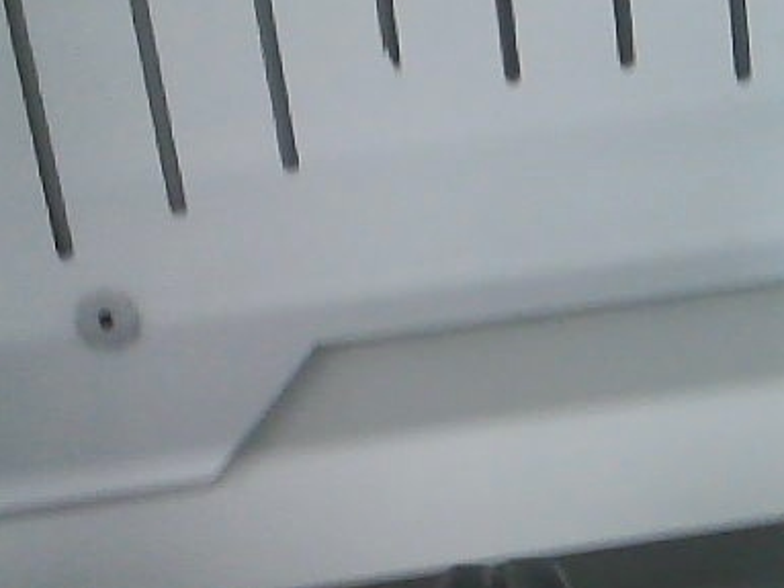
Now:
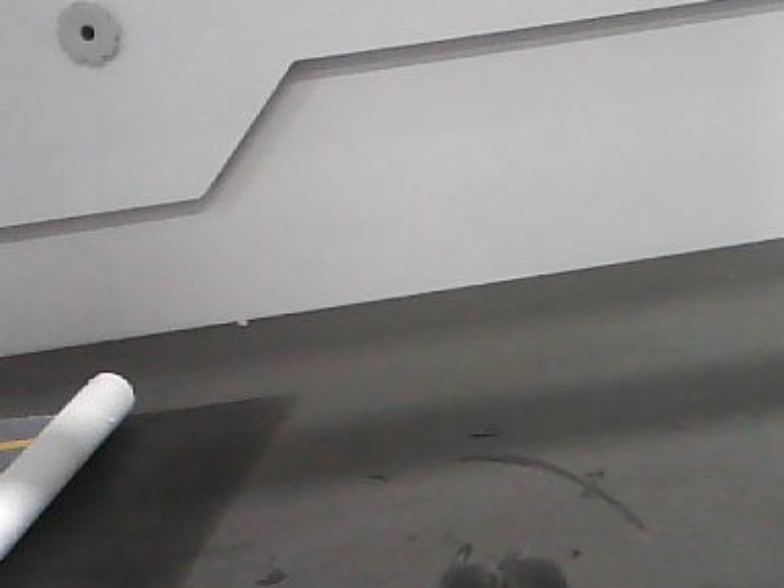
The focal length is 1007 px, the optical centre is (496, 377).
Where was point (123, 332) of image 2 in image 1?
out of view
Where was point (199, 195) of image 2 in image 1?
[211, 475]
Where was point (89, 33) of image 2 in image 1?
[106, 320]
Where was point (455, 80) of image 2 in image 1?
[478, 359]
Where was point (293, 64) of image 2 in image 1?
[314, 347]
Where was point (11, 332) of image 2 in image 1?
out of view
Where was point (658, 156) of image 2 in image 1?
[688, 433]
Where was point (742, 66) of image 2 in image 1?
[772, 345]
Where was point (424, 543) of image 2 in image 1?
out of view
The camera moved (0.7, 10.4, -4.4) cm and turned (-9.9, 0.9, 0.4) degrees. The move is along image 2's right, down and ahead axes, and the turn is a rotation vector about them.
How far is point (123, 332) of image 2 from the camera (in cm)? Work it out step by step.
In image 1: out of view, so can't triangulate
Depth ≈ 102.3 cm
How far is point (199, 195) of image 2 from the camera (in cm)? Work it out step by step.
In image 1: (211, 475)
Lens distortion: small
Corrected for the turn = (211, 475) rotated by (9.9, -0.9, -0.4) degrees = (194, 303)
Parallax in y = 303 - 195 = 108 px
Pixels from centre = 303 - 377 = -74 px
Depth = (focal length × move down - pixels from centre × move ahead) / parallax = (1007 × 10.4 - (-74) × (-4.4)) / 108 = (10472.8 - 325.6) / 108 = 10147.2 / 108 = 94.0 cm
